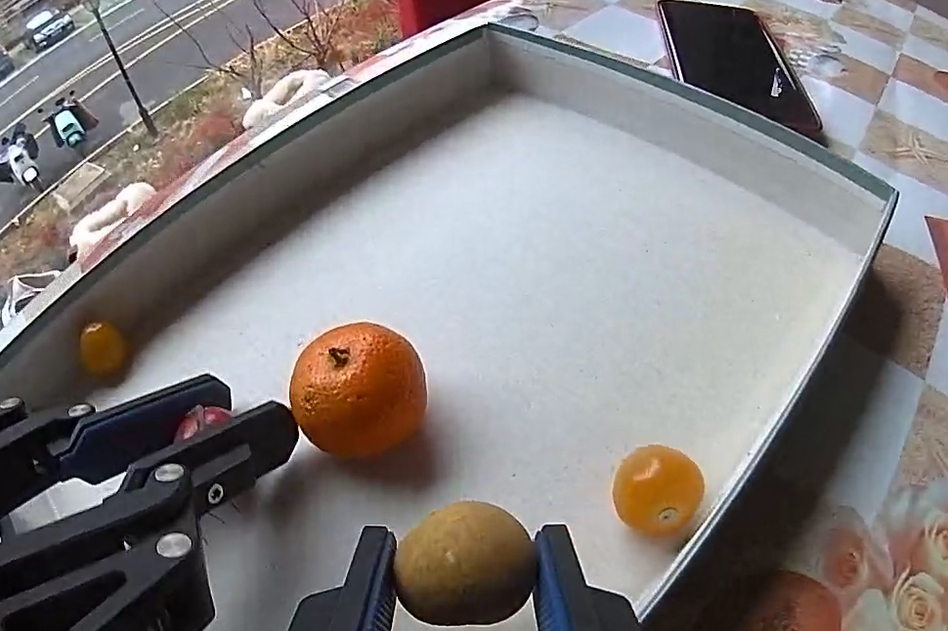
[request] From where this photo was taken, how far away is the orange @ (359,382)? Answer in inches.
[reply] 5.9 inches.
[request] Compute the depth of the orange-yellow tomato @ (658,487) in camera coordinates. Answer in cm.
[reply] 13.7 centimetres.
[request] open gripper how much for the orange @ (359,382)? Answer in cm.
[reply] 3.6 centimetres.
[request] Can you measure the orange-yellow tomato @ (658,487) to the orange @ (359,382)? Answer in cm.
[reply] 7.8 centimetres.
